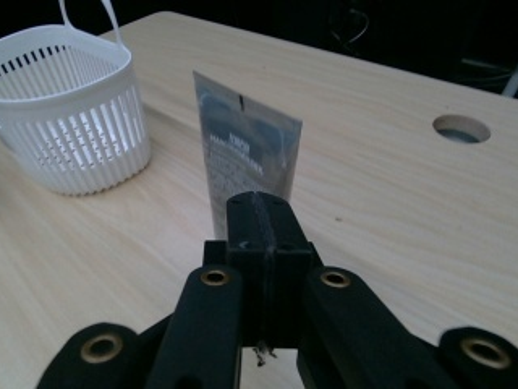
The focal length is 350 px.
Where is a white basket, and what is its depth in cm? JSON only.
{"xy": [49, 81], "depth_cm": 37.7}
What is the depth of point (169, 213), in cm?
29.5
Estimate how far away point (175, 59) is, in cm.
50.8
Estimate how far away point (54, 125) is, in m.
0.257
